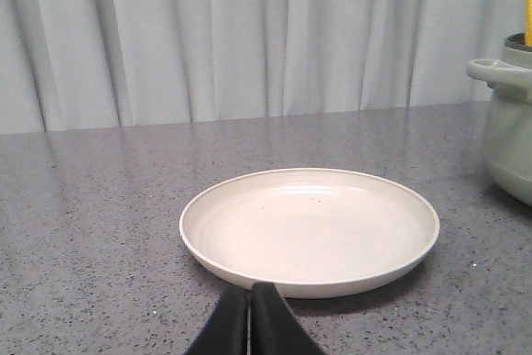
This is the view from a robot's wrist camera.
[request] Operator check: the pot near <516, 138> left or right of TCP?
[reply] right
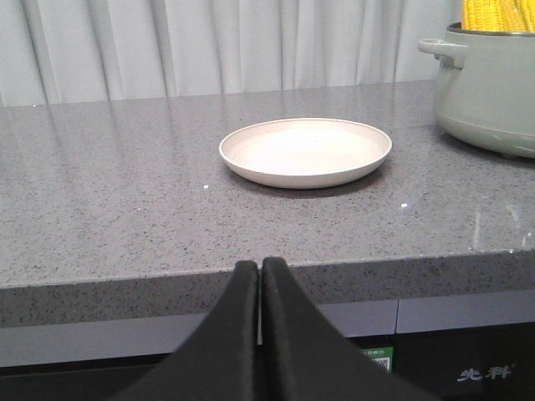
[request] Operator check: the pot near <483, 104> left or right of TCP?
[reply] right
